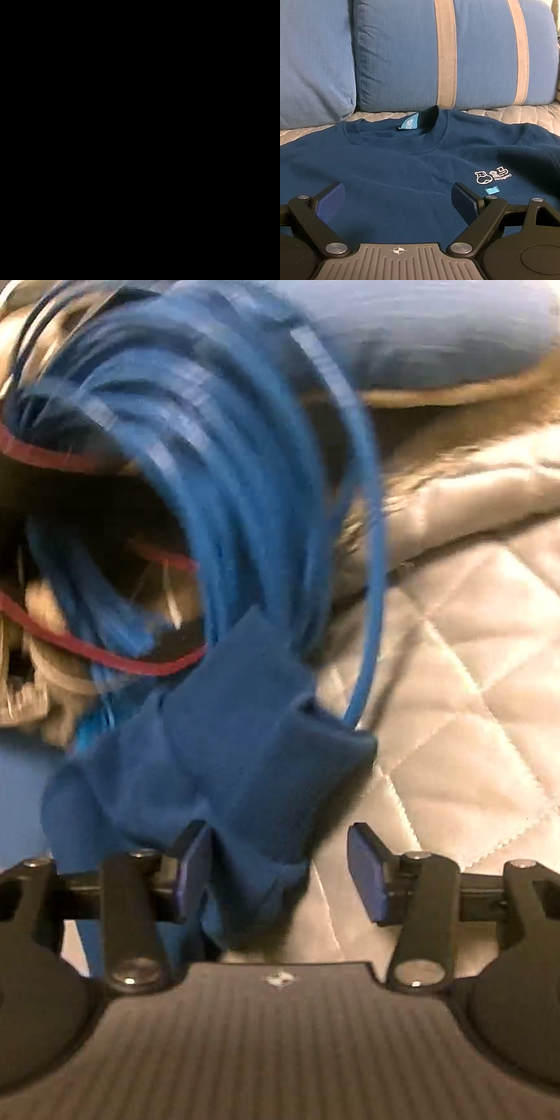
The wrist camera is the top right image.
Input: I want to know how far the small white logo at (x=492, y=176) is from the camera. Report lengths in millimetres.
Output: Roughly 296 mm from the viewpoint.
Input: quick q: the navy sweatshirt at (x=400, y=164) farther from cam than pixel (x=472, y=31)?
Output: nope
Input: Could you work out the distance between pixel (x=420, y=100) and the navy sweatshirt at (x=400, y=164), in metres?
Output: Best guess: 0.181 m.
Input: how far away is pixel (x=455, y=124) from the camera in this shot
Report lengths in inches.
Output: About 15.1 in from the camera.
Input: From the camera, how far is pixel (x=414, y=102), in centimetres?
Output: The camera is 43.0 cm from pixel (x=414, y=102).
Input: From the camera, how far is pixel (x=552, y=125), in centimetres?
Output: 43.5 cm from the camera.
